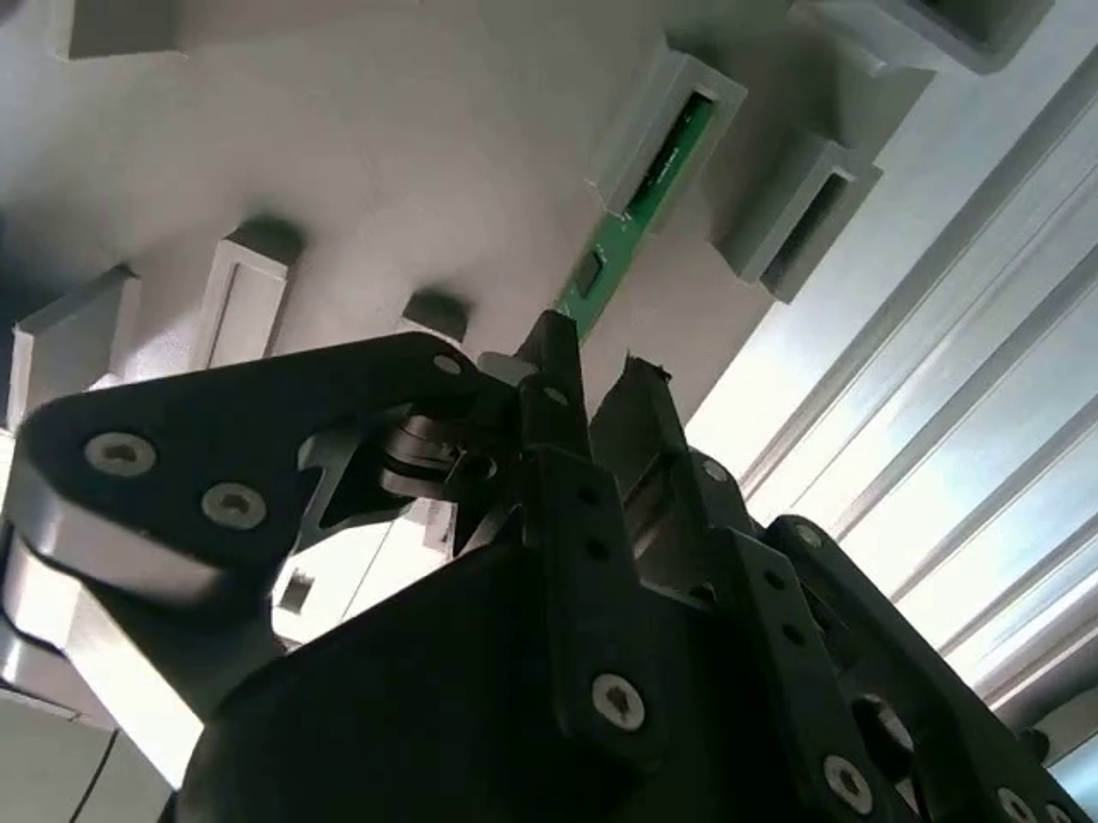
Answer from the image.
Prompt: width of the slotted grey block near <820, 180>?
Response: 2.1 cm

Prompt: Please report the distance between the lens and the slotted grey block near <820, 180>.
Response: 14.7 cm

